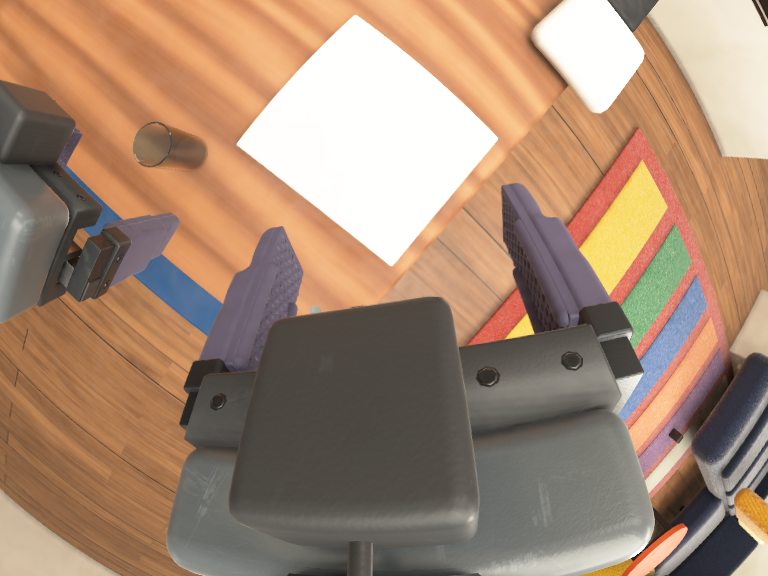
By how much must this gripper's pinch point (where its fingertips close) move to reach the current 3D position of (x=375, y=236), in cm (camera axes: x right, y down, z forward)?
(-1.3, -2.6, 19.9)

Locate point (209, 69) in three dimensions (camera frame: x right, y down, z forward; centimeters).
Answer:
(-17.4, -21.8, 28.5)

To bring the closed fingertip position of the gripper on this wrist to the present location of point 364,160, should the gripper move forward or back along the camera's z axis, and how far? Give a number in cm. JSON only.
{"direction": "forward", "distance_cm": 17.7}

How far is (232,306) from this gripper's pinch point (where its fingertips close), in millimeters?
76

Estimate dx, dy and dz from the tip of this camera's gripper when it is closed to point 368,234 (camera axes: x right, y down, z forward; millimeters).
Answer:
(-20, -28, 197)

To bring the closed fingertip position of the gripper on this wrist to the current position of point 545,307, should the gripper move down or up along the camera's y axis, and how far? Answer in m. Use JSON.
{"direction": "down", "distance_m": 0.032}

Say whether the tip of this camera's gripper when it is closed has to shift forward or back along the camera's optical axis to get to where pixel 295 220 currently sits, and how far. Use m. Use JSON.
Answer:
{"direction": "forward", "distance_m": 0.186}

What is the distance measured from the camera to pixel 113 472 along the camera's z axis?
3.889ft

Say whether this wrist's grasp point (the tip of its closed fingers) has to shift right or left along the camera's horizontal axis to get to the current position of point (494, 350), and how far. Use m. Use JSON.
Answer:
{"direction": "right", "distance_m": 0.018}

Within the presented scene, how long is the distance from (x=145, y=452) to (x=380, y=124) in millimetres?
1573

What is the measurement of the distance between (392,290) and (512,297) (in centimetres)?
43.1

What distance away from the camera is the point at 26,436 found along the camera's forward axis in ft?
3.490

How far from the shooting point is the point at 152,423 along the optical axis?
1.152 meters

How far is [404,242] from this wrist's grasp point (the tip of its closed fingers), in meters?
0.207

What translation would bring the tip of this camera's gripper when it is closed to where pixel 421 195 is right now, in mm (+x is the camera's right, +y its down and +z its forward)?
(33, -67, 195)

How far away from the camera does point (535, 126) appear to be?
1084 mm

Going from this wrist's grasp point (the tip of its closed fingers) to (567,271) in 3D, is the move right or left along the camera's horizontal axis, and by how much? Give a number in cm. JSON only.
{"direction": "right", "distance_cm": 4.8}

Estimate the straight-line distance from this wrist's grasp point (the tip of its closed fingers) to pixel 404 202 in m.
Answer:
0.204

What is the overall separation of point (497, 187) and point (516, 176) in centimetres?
8.4

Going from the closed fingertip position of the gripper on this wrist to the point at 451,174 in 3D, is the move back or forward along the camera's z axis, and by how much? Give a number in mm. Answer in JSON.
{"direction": "forward", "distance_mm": 194}
